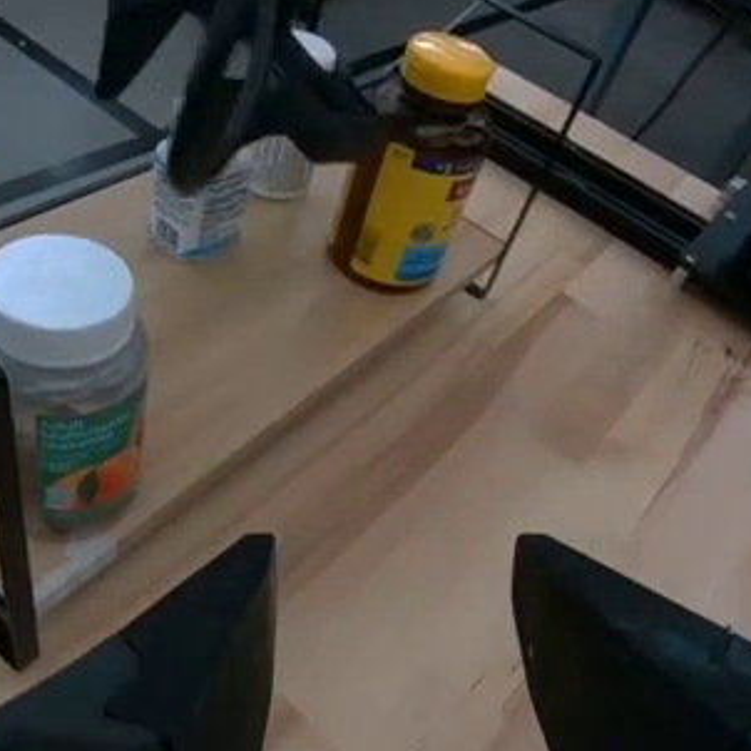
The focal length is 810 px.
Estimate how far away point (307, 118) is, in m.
0.33
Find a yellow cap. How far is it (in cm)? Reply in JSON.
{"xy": [451, 65], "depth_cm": 40.8}
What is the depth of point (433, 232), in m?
0.47
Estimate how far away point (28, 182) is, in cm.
209.2
